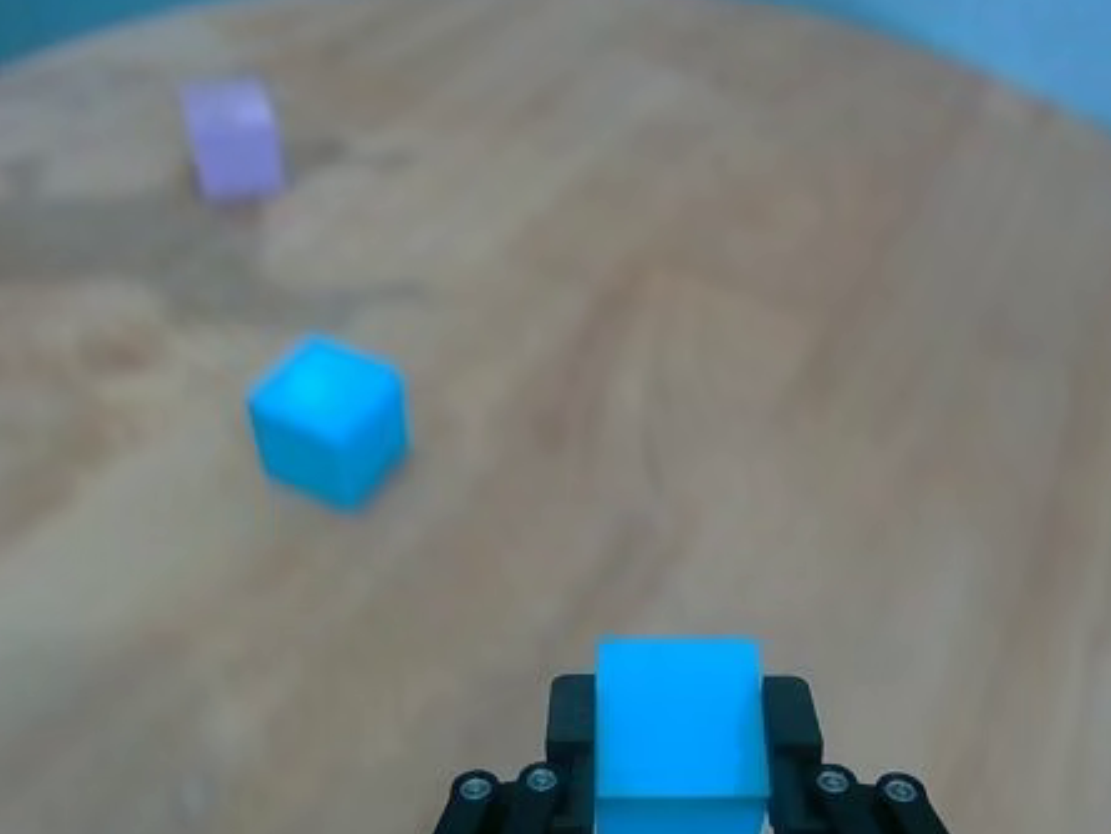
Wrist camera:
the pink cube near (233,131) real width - 3 cm
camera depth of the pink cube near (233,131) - 35 cm
